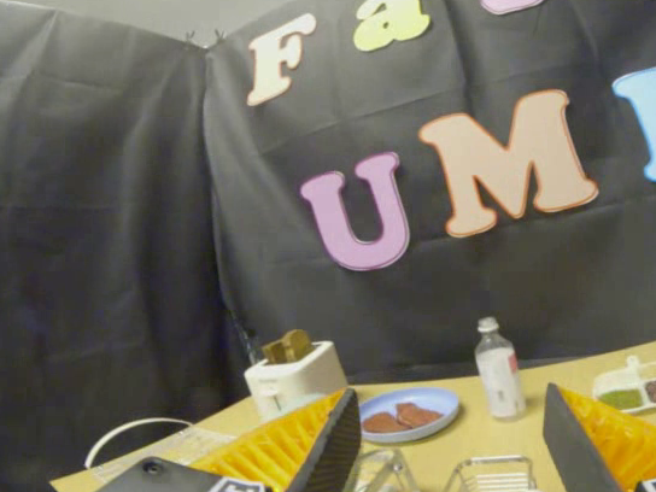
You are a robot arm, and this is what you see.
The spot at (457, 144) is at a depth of 0.90 metres.
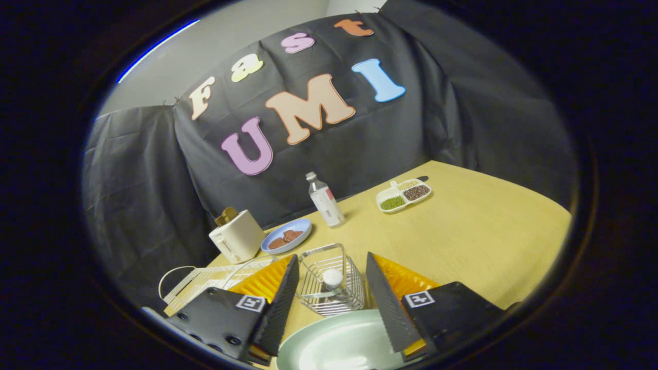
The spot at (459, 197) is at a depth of 0.33 metres.
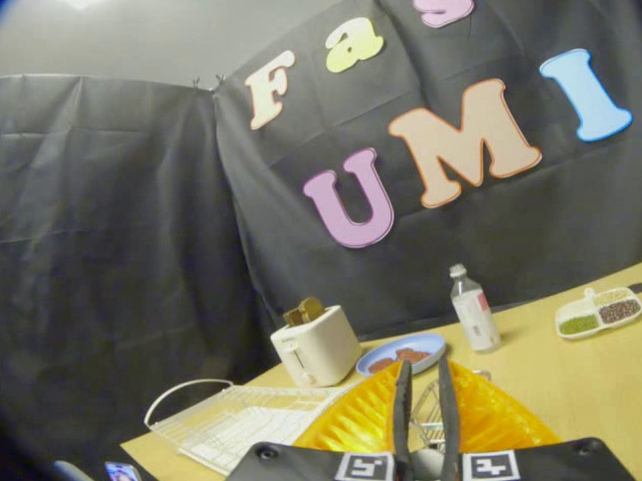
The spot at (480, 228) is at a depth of 0.84 metres.
